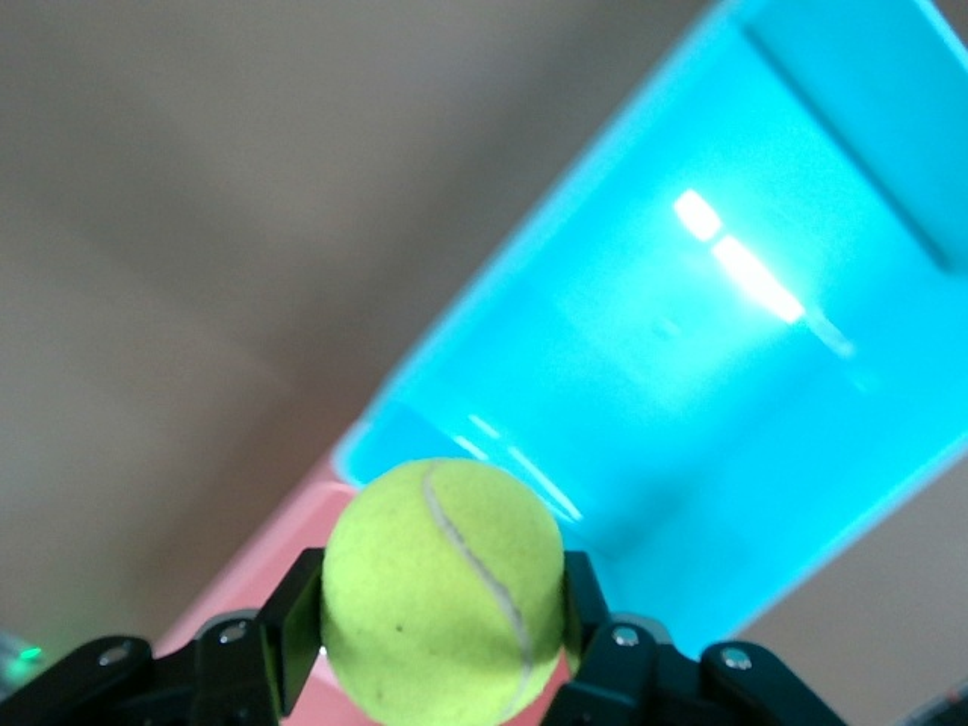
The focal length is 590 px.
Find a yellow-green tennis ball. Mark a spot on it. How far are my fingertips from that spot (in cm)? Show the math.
Where the fingertips would meet: pixel (449, 578), depth ≈ 16.4 cm
Yellow-green tennis ball: pixel (445, 563), depth ≈ 13.3 cm
Ahead = object depth − fingertip depth = 13.3 − 16.4 = -3.1 cm
Right of the fingertips ≈ 0.1 cm
Down from the fingertips ≈ -1.5 cm
Straight-line distance = √(ahead² + right² + down²) = √((-3.1)² + 0.1² + (-1.5)²) = 3.4 cm
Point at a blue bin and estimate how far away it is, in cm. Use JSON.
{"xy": [711, 351], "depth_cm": 37.3}
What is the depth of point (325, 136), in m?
0.33
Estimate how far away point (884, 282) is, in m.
0.36
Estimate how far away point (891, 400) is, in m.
0.36
